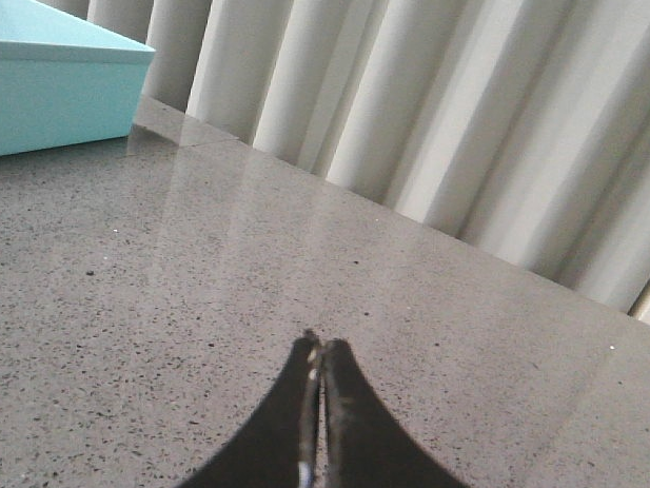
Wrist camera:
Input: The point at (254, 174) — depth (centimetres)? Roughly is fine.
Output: I'd estimate 62 centimetres.
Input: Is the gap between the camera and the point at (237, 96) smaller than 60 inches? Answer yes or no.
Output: Yes.
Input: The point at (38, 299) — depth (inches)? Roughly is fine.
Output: Estimated at 12 inches.
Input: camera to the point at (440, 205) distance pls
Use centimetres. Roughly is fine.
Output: 66 centimetres.
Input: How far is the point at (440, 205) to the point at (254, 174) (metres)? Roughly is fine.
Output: Roughly 0.24 metres in a straight line.
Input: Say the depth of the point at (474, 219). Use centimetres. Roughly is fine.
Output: The point at (474, 219) sits about 69 centimetres away.
